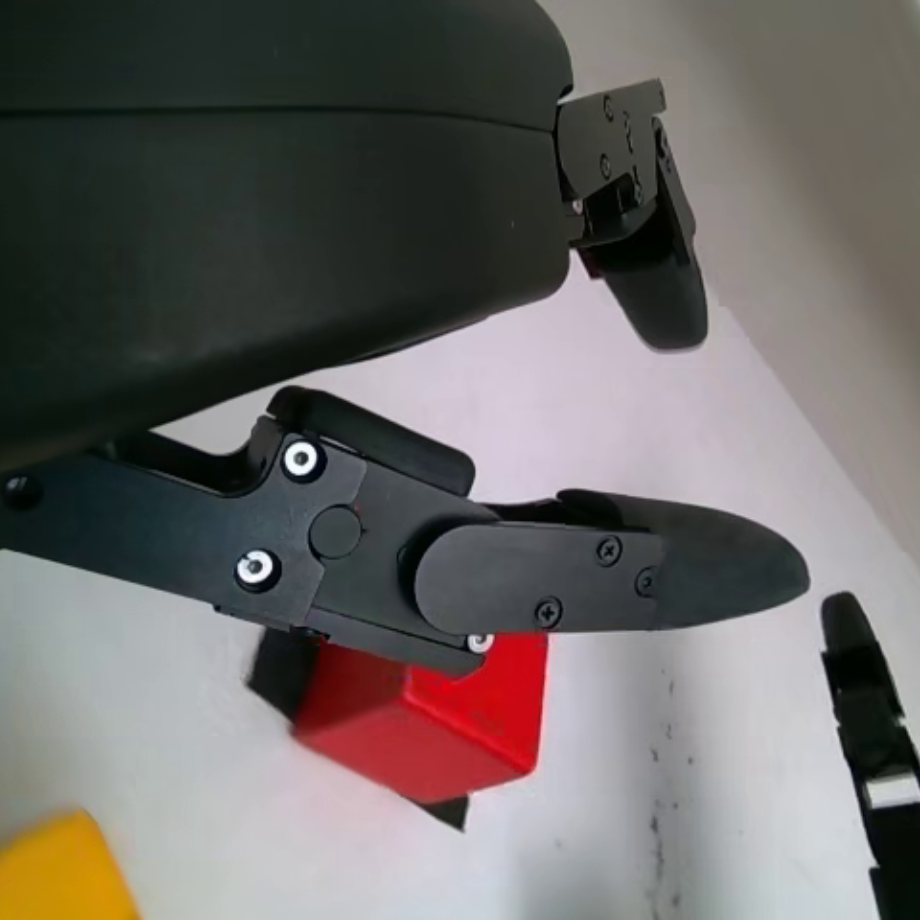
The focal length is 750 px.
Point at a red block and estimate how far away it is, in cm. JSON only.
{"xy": [428, 719], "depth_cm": 17.4}
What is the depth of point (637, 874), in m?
0.285
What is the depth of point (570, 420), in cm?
35.2
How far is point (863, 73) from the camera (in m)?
0.466
